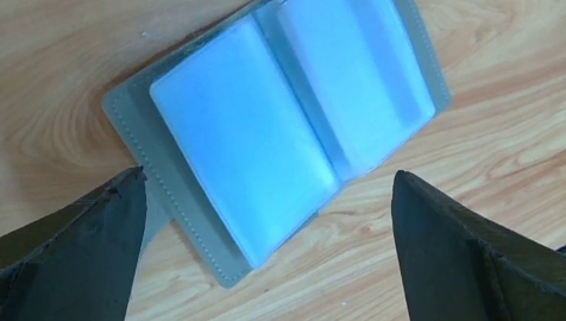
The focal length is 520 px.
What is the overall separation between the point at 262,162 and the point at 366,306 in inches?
4.64

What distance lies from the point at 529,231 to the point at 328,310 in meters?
0.15

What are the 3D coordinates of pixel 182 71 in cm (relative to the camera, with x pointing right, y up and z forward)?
(-3.9, 3.5, 19.9)

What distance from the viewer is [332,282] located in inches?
10.93

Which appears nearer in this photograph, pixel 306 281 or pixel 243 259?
pixel 243 259

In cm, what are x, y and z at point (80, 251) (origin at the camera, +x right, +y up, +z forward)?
(-3.8, -1.7, 9.7)

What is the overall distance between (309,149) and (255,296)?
79mm

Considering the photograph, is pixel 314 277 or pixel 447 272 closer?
pixel 447 272

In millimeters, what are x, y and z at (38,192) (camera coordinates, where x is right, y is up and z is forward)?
(-97, -12, 202)

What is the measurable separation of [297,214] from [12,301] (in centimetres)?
17.2

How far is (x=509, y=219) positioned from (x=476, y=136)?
0.215 feet

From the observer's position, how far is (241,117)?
21.6 centimetres

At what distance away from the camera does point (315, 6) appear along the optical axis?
0.739 feet

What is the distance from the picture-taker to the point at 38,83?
0.19 metres

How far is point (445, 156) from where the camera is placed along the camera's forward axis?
0.30 metres

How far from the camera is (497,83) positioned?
305mm

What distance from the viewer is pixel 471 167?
0.31m

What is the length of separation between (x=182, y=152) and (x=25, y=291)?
0.14 m

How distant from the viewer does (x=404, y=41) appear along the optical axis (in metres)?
0.25

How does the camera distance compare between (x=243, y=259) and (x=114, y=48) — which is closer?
(x=114, y=48)

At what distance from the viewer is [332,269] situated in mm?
276

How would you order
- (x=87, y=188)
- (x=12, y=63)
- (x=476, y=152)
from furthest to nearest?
1. (x=476, y=152)
2. (x=87, y=188)
3. (x=12, y=63)

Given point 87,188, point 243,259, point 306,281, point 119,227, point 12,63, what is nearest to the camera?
point 119,227
